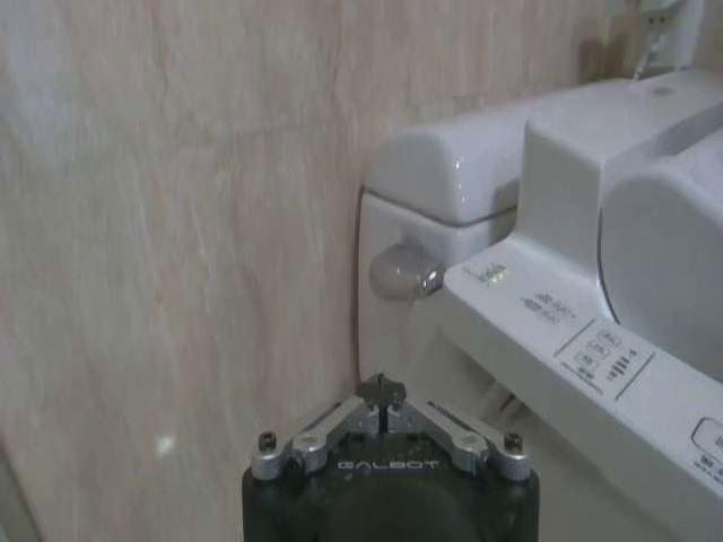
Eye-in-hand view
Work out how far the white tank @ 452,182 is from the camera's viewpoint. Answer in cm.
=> 33.7 cm.
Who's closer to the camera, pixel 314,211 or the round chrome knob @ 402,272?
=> The round chrome knob @ 402,272.
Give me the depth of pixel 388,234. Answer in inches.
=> 16.2 in.
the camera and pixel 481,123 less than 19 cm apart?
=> No.
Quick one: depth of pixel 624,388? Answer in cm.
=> 21.0 cm.
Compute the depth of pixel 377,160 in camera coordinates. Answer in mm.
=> 417 mm.
